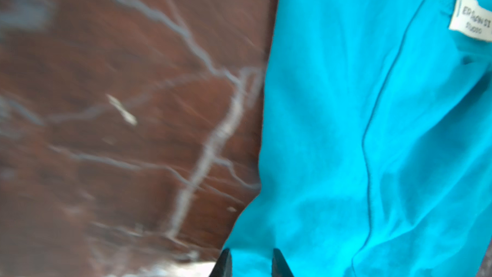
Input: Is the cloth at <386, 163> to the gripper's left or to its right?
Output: right
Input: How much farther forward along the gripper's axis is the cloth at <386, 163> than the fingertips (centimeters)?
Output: 3.1
